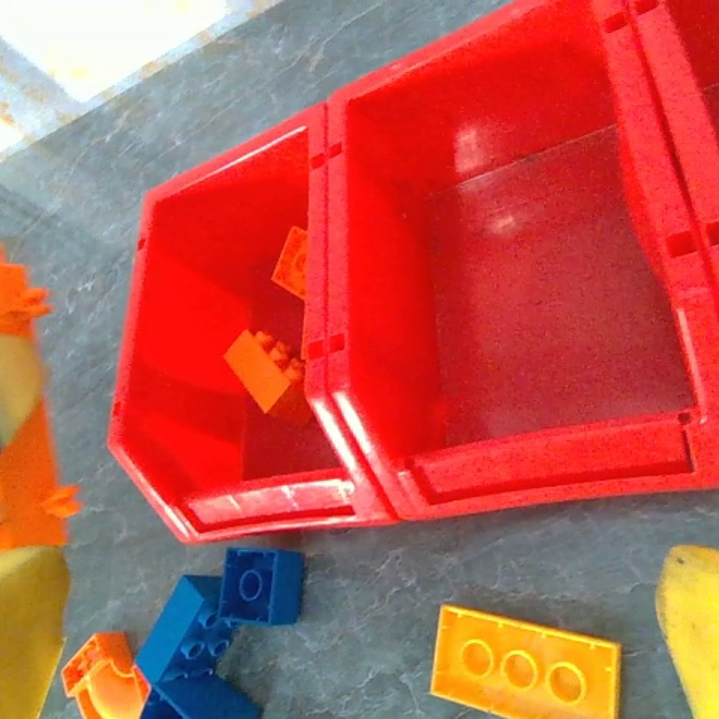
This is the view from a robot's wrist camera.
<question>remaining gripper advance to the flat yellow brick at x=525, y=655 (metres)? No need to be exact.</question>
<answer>0.07</answer>
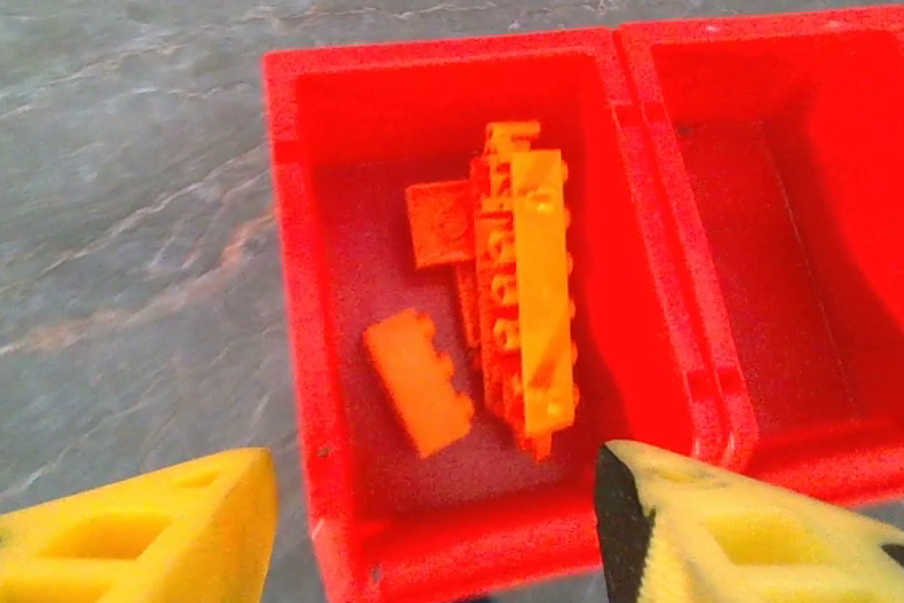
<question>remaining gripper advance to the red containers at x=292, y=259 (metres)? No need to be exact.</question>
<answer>0.09</answer>
